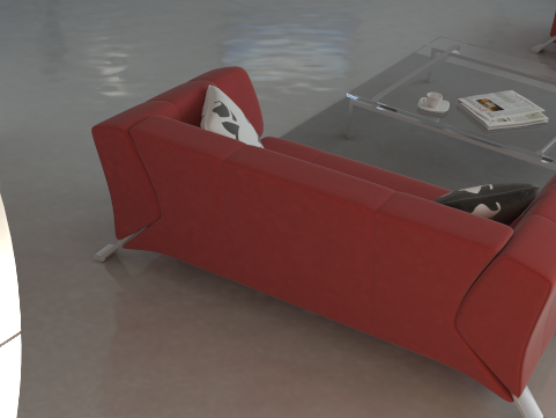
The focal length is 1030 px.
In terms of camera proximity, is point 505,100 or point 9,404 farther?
point 505,100

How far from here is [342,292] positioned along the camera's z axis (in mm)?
3737

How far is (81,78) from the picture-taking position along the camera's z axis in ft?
19.6

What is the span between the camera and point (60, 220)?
4.61 metres

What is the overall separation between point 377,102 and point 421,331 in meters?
1.85

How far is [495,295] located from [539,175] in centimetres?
205

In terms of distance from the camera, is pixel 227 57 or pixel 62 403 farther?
pixel 227 57

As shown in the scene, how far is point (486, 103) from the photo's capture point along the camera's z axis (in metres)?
5.23

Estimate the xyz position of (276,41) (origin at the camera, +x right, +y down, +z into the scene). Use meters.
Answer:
(-0.01, -1.10, 6.67)

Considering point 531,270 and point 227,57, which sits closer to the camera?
point 531,270

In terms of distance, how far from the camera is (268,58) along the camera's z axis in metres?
6.41

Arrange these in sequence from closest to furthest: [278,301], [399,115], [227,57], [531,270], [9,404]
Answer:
[9,404]
[531,270]
[278,301]
[399,115]
[227,57]

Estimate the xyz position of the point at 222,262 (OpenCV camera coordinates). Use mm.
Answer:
(-216, 204, 3989)

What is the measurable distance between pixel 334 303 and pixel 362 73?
109 inches

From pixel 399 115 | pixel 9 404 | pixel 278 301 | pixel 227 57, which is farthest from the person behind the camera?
pixel 227 57

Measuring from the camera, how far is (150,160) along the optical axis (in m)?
3.84

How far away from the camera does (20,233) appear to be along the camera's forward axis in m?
4.49

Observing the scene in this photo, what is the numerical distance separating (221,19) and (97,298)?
3299 mm

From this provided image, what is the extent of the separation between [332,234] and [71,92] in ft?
8.88

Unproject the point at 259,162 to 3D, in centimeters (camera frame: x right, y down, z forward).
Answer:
(-7, -17, 366)

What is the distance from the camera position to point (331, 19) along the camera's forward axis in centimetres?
709

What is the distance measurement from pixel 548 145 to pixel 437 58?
3.56 feet

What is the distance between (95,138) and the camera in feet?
12.9
